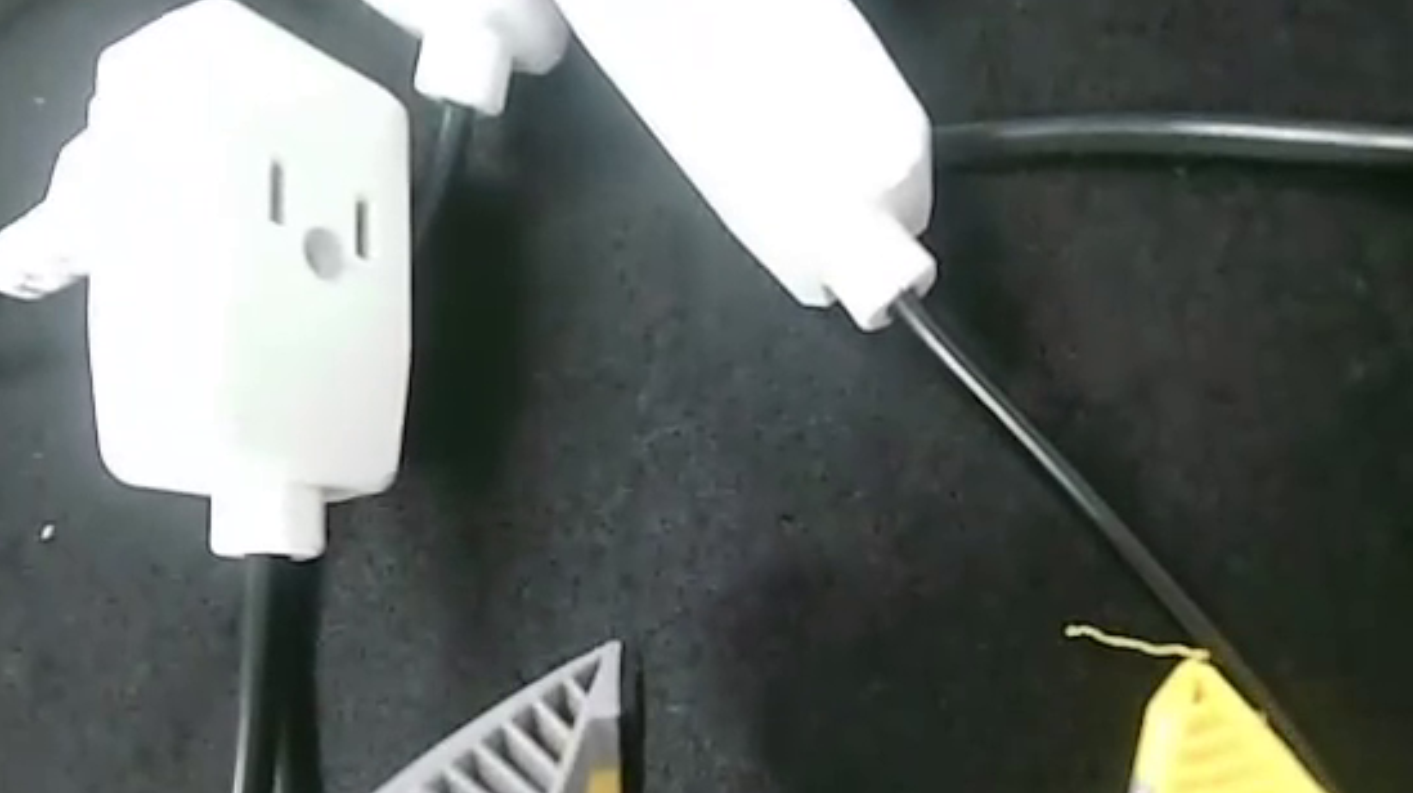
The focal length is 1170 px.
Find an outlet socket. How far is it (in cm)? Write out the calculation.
Location: (258, 256)
Opposite edges: (117, 477), (365, 77)
Size in the image = √((365 − 117)² + (477 − 77)²) = 471 px
True size ≈ 5.2 cm
Depth = focal length × true size / size in the image = 1170 × 5.2 / 471 = 12.9 cm
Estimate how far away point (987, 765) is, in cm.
12.8
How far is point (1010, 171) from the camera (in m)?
0.13
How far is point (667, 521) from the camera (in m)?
0.14
